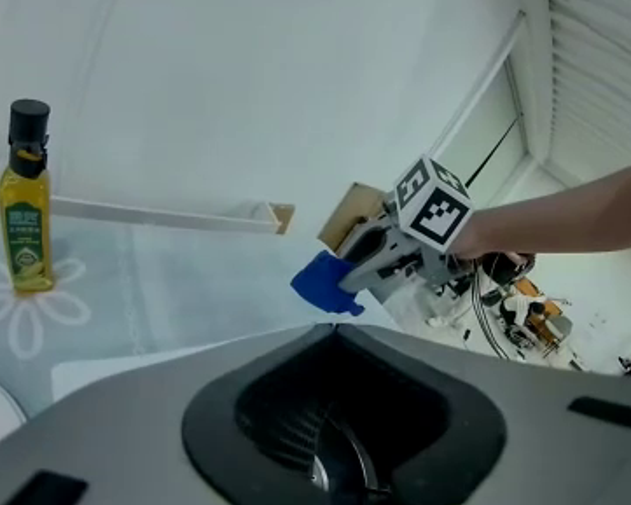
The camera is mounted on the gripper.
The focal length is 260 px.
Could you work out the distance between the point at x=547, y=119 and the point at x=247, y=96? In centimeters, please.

About 398.3 centimeters.

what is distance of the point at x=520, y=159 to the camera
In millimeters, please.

About 3722 millimeters.

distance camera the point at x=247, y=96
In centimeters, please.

About 81.4 centimeters.

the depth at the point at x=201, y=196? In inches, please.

About 40.7 inches.

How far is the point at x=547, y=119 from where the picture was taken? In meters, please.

About 2.499 meters.

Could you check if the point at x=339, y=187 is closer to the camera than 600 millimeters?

No.

